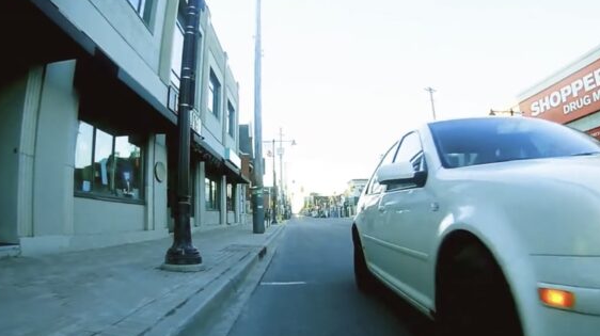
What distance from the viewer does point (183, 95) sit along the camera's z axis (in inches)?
230

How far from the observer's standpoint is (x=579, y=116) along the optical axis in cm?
1989

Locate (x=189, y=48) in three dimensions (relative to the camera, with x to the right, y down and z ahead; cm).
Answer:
(-165, -178, 594)

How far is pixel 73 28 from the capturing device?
5717 millimetres

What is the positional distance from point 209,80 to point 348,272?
15103 mm

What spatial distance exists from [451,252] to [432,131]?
1.31 metres

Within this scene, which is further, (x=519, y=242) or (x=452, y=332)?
(x=452, y=332)

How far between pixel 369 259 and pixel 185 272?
252 cm

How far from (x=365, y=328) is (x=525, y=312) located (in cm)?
199

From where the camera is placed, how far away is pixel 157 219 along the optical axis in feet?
38.6

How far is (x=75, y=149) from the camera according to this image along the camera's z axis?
7744 mm

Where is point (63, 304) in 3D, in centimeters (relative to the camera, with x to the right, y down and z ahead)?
(-206, 119, 343)

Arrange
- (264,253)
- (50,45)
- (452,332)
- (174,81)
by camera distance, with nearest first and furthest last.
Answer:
1. (452,332)
2. (50,45)
3. (264,253)
4. (174,81)

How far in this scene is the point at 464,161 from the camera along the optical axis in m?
2.93

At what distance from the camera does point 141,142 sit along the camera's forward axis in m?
11.1

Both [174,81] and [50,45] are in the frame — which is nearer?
[50,45]

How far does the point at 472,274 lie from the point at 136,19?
34.7ft

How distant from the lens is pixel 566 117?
2076cm

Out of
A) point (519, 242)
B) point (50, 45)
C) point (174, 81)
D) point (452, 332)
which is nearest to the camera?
point (519, 242)

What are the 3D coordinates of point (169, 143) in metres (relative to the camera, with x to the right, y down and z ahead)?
(-4.44, -0.83, 13.50)

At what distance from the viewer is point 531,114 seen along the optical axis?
23245 mm

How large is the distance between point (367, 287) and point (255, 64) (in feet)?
51.2

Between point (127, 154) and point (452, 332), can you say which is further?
point (127, 154)
